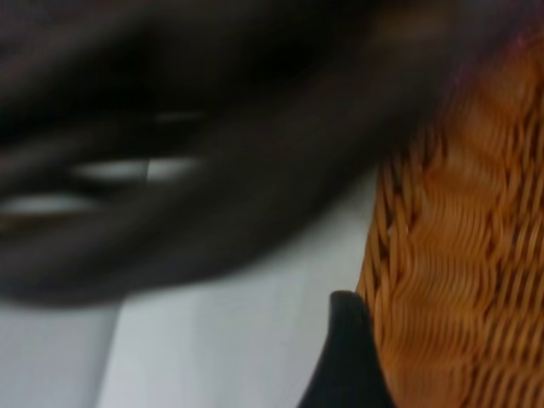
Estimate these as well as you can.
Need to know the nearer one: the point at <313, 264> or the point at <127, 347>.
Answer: The point at <313, 264>.
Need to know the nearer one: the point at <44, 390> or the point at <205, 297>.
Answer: The point at <205, 297>.
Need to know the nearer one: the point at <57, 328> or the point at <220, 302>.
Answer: The point at <220, 302>.
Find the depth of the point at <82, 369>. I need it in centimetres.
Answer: ~38.9 cm.
